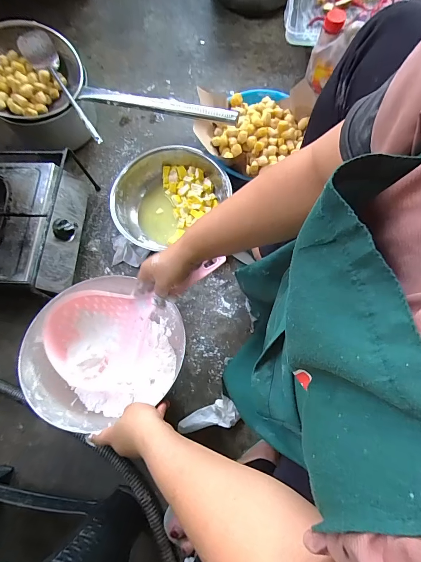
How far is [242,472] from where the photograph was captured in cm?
31.4

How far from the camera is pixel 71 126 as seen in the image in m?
0.777

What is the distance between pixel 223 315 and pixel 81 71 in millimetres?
650

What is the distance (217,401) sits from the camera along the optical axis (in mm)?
619

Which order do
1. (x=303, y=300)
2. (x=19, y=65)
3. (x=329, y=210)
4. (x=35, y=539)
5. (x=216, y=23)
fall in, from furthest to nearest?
1. (x=216, y=23)
2. (x=19, y=65)
3. (x=35, y=539)
4. (x=303, y=300)
5. (x=329, y=210)

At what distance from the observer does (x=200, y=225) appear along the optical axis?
1.399ft

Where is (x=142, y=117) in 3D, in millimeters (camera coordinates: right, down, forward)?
(-183, -440, 848)

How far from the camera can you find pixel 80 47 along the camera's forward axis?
939 mm

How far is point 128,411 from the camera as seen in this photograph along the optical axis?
1.412 ft

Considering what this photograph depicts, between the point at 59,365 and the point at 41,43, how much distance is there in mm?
742

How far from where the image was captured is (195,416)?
0.615 metres

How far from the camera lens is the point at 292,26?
792 mm

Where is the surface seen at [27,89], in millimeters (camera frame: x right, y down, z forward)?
(-416, -437, 716)

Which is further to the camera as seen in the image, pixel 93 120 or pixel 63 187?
pixel 93 120

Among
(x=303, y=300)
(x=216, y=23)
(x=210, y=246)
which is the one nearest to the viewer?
(x=303, y=300)

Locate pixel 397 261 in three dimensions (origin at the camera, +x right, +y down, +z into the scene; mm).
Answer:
(117, -12, 197)

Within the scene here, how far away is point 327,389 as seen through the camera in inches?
8.14

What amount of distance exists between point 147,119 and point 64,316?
0.583 metres

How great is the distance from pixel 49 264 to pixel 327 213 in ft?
1.972

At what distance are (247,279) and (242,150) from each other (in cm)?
36.1

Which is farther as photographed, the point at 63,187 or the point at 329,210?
the point at 63,187

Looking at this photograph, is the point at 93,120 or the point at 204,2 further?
the point at 204,2

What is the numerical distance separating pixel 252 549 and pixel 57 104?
35.71 inches
